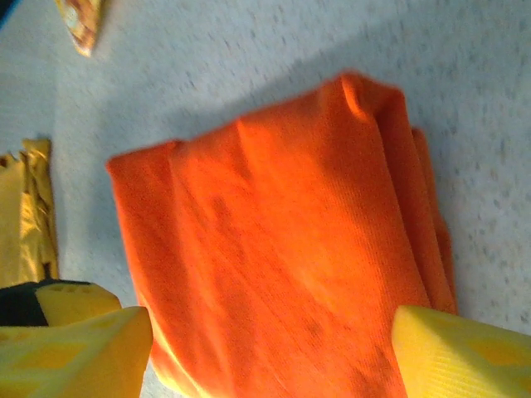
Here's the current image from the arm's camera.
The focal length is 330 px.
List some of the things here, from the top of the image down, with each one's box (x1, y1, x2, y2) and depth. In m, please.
gold foil packet: [56, 0, 103, 56]; 0.343 m
orange folded cloth: [108, 74, 456, 398]; 0.163 m
gold foil packet: [0, 139, 58, 288]; 0.471 m

